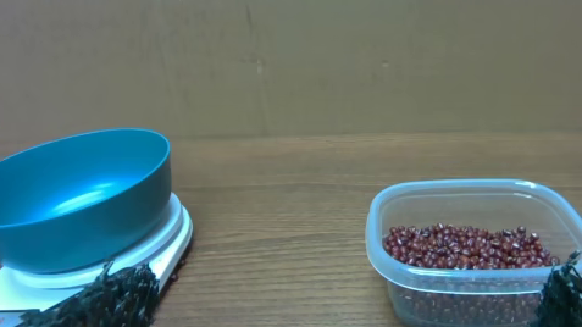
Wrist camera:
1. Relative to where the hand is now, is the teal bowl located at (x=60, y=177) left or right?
left
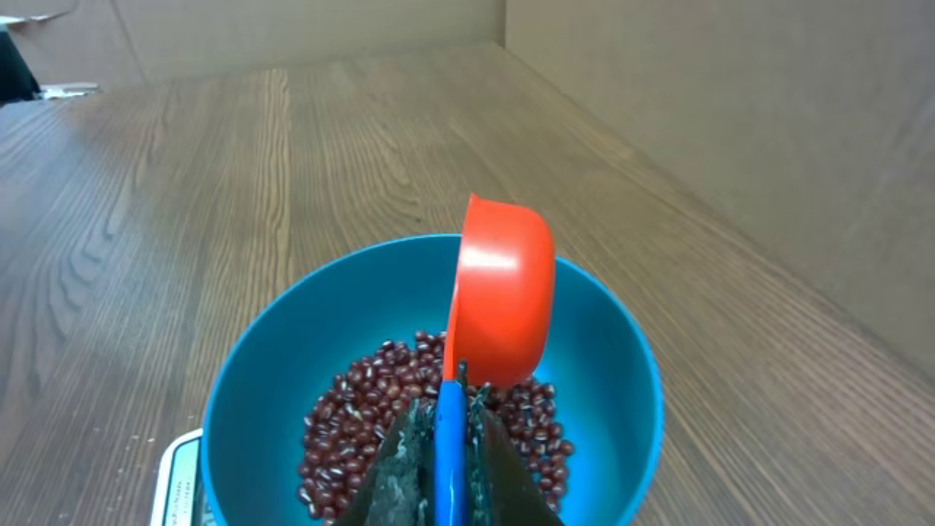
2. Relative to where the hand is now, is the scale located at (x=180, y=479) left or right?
left
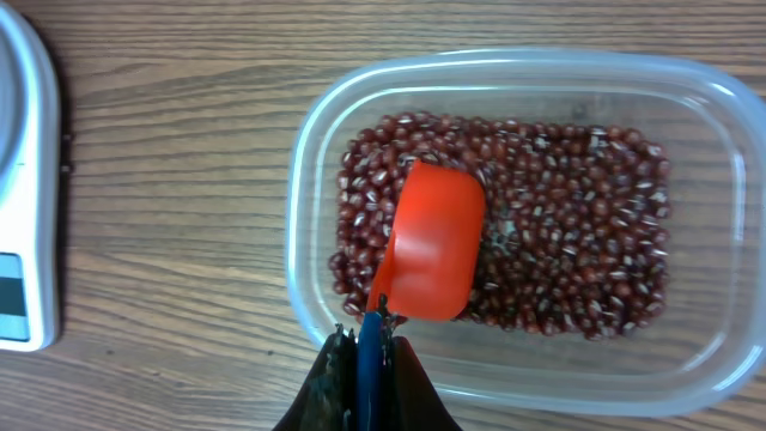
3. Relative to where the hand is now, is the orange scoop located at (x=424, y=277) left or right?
right
